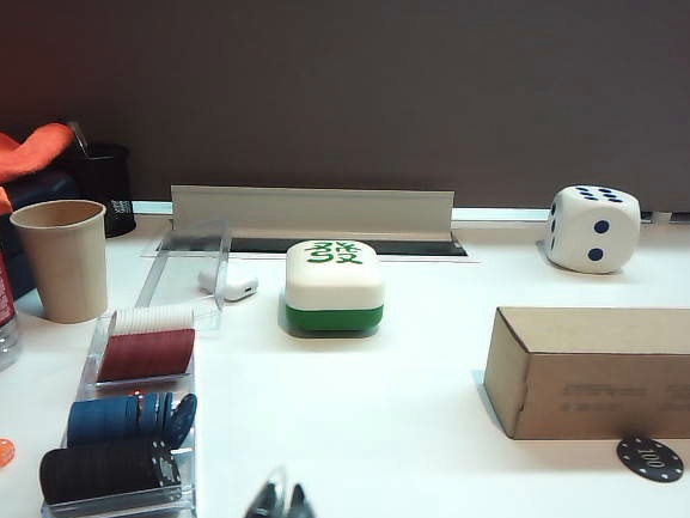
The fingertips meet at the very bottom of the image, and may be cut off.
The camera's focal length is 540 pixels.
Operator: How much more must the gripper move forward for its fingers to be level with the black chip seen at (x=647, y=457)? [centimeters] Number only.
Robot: 18.7
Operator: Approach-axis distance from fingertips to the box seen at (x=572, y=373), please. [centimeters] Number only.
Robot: 20.8
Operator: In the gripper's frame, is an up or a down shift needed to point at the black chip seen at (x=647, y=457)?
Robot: down
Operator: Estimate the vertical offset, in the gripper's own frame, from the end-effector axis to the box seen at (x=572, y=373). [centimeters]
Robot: down 13.1
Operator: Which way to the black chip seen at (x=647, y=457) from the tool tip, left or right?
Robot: right
